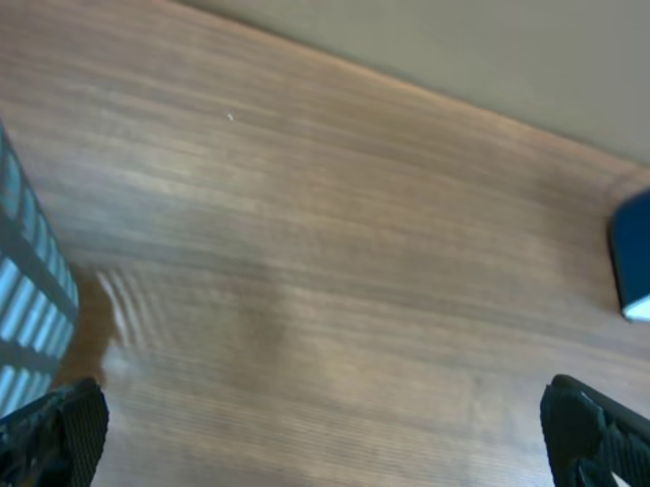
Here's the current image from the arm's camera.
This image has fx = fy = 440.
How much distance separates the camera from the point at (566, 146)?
47.9 centimeters
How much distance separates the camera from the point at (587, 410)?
7.9 centimeters
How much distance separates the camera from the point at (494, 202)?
43.0 centimeters
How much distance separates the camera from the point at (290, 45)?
43.9 centimeters
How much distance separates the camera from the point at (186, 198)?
35.8 centimeters
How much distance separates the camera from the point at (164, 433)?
29.5 centimeters
